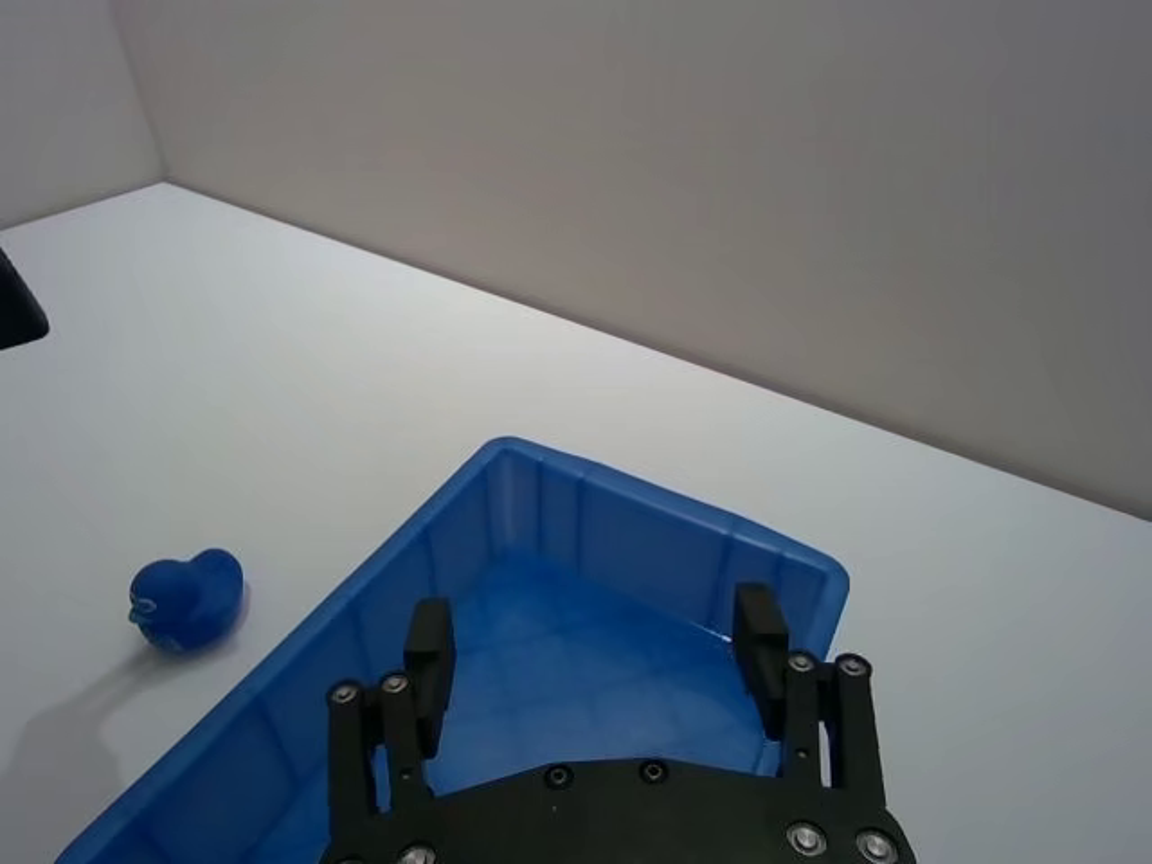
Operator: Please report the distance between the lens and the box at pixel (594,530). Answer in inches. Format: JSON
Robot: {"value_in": 13.6}
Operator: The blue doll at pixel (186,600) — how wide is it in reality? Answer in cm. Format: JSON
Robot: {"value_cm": 4.7}
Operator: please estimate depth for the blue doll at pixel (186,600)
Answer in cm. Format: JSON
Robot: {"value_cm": 31.9}
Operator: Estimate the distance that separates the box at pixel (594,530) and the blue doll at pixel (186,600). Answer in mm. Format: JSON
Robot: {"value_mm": 190}
